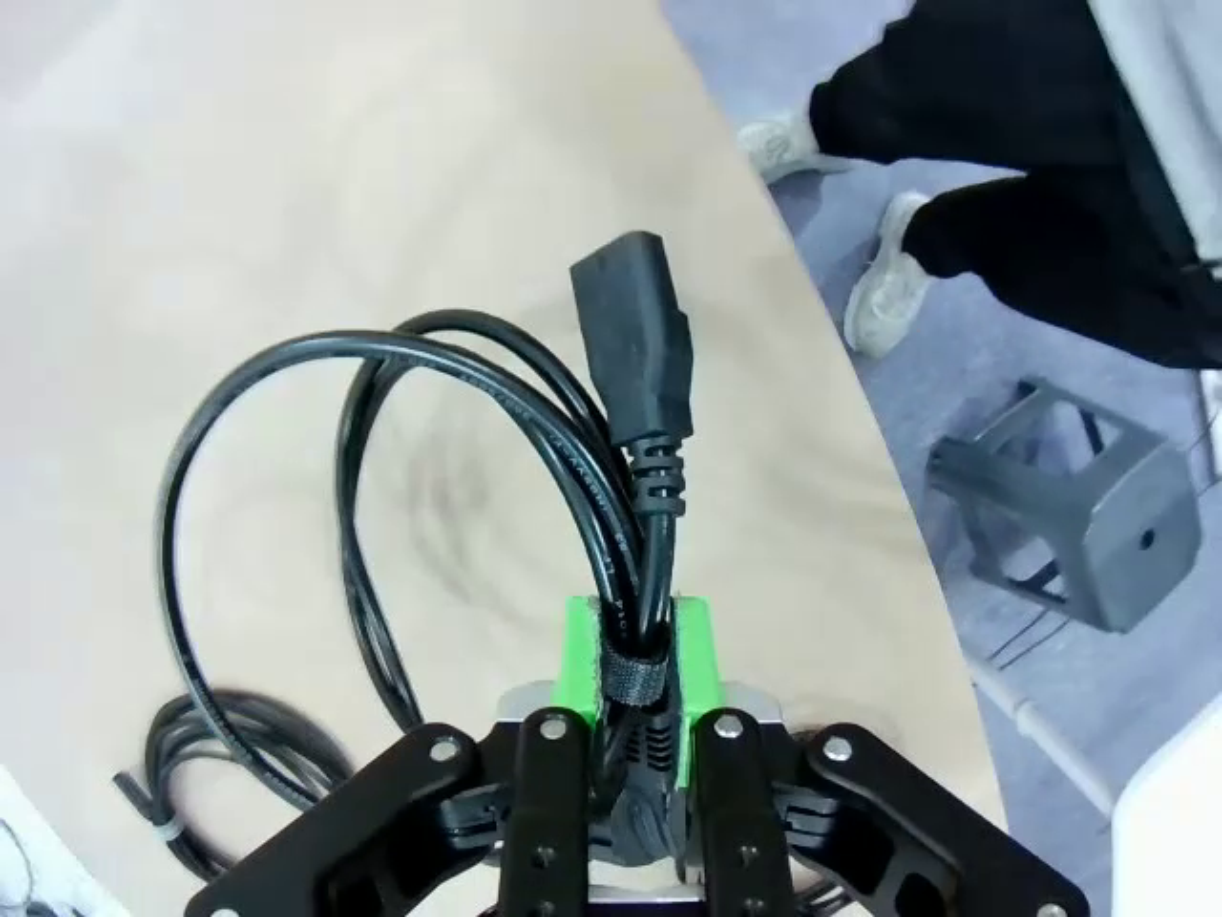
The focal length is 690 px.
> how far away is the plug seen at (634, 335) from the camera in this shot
145 mm
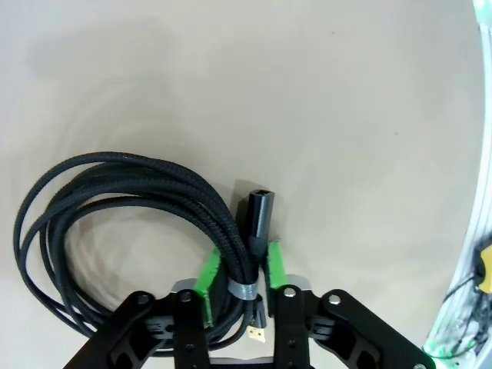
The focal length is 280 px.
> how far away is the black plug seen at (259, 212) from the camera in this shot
135 mm
